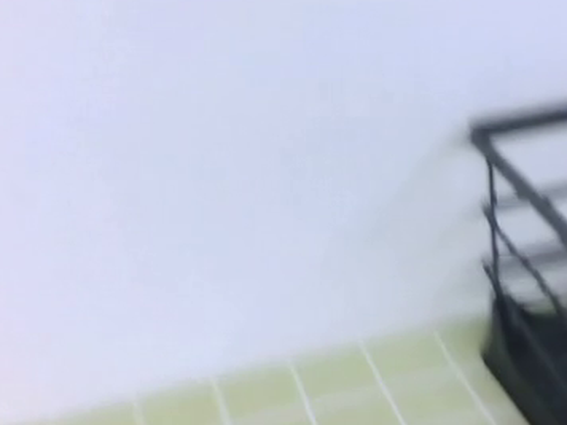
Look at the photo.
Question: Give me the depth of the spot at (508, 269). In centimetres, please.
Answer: 59.1 centimetres.

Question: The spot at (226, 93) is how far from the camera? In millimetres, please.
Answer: 481 millimetres.

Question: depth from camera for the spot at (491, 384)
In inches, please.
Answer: 22.0 inches.

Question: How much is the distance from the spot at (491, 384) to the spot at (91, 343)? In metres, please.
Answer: 0.229 metres.

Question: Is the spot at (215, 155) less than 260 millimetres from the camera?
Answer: No.

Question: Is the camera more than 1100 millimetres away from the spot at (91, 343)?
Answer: No.

